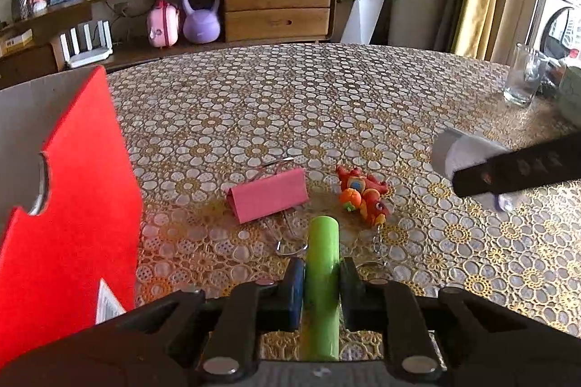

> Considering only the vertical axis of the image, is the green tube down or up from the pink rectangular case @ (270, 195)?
down
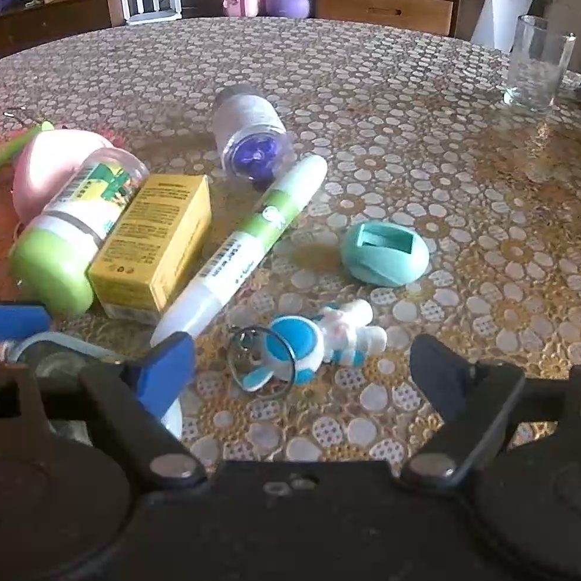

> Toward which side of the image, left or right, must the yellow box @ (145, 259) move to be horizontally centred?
right
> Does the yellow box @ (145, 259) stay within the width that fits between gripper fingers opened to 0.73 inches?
no
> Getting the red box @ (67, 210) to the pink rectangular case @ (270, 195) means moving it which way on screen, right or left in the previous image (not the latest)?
right
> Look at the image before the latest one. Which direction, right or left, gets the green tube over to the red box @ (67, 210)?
left
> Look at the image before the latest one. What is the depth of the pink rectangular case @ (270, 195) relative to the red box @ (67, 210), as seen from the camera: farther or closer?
farther
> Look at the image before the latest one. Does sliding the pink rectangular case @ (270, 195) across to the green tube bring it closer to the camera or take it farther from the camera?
closer
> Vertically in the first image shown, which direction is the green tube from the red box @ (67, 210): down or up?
down
